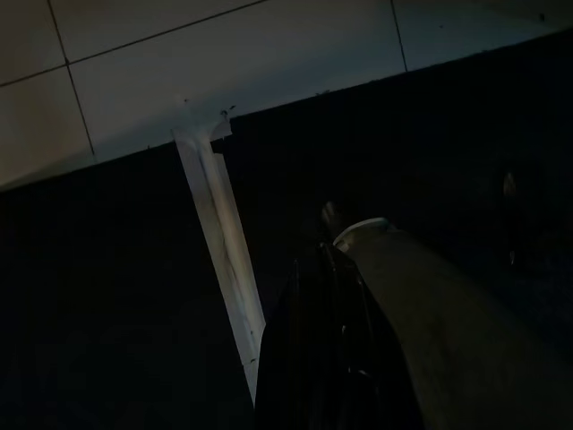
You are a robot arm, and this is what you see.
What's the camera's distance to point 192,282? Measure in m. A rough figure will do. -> 0.62 m
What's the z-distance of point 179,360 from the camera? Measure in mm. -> 640 mm
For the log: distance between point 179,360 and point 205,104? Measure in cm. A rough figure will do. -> 44 cm
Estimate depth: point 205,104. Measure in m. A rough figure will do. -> 0.58 m
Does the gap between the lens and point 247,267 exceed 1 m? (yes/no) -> no
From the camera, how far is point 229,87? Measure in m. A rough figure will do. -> 0.58 m
